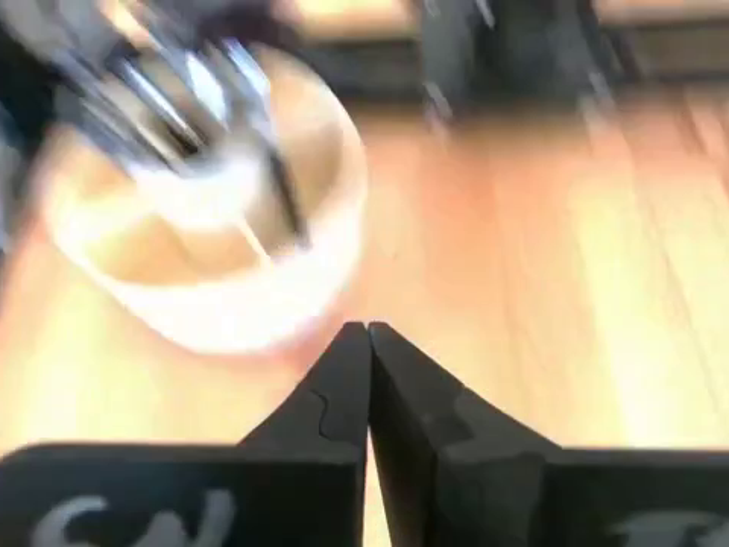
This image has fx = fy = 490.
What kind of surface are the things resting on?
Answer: A light brown, wood-like surface
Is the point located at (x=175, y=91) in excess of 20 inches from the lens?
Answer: Nope
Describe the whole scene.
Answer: A pale, rounded container sits at the upper left on a light brown, wood-like surface, with a smaller white object and some dark and silvery items in or over it. Black gripper fingers with pale markings reach in from the bottom, and dark shapes run along the top. Everything is out of focus, so the small items are hard to identify.
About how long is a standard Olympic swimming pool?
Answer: An Olympic swimming pool is 50 metres long.
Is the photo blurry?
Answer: Yes, it's quite blurry.
